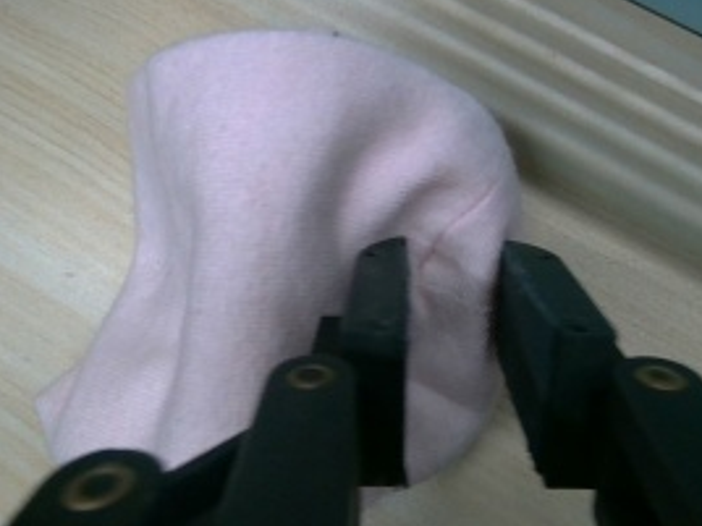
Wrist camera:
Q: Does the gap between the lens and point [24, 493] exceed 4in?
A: Yes.
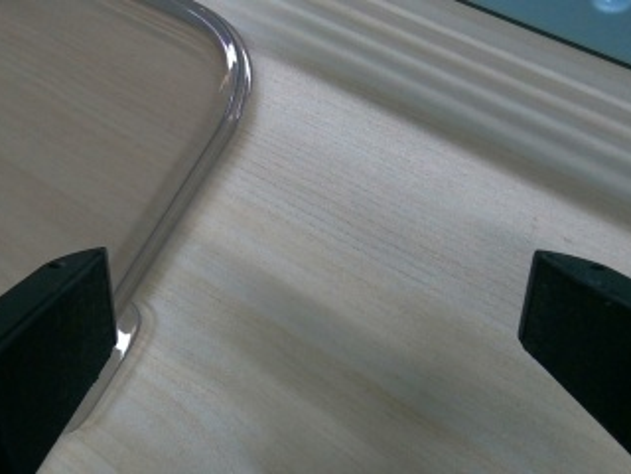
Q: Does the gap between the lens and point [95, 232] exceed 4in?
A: Yes.
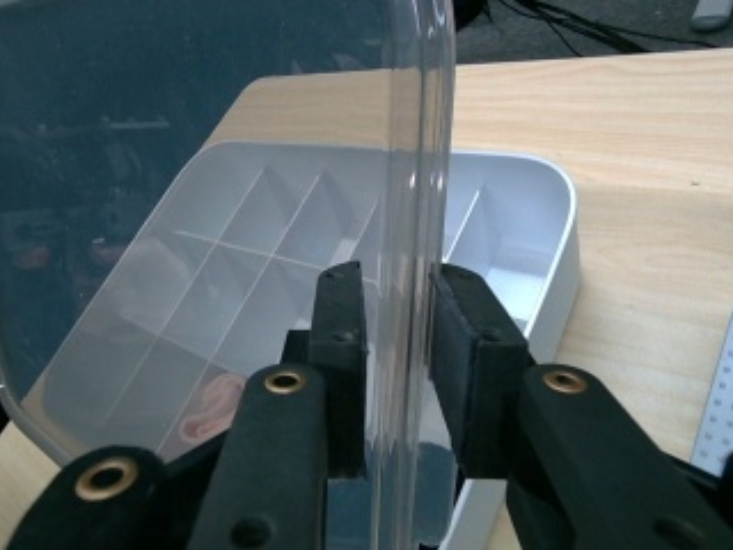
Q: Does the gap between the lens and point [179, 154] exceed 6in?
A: Yes.
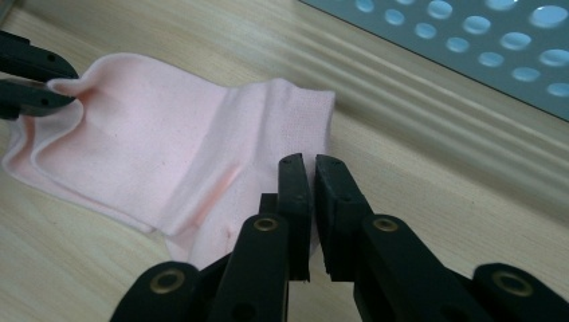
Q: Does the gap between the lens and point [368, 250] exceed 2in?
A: Yes.
